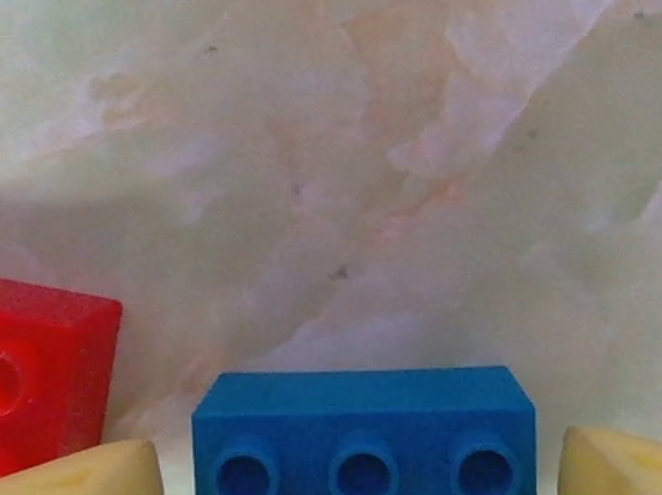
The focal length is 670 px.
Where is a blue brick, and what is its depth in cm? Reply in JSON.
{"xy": [363, 494], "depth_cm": 9.0}
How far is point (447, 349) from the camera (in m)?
0.110
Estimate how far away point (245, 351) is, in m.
0.112
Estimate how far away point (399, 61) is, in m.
0.108
